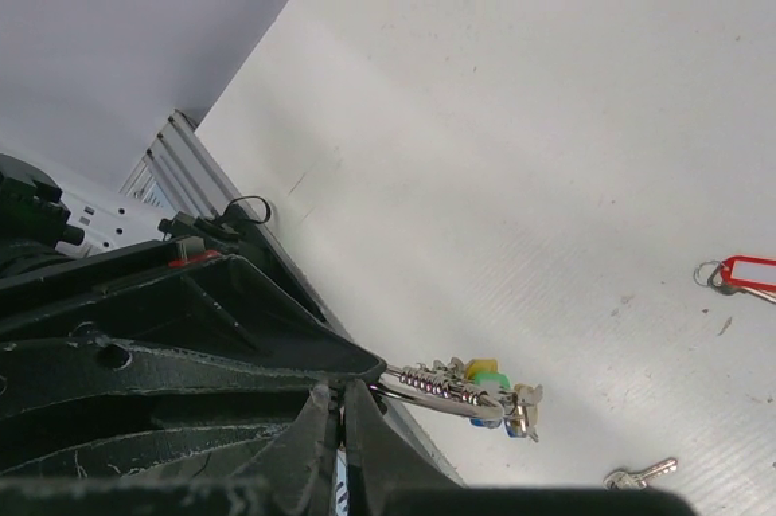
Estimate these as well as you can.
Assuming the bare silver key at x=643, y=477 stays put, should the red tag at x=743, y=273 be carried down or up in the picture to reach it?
down
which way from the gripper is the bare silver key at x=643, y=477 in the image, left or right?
right
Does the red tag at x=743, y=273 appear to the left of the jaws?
no
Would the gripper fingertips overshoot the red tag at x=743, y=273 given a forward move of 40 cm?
yes
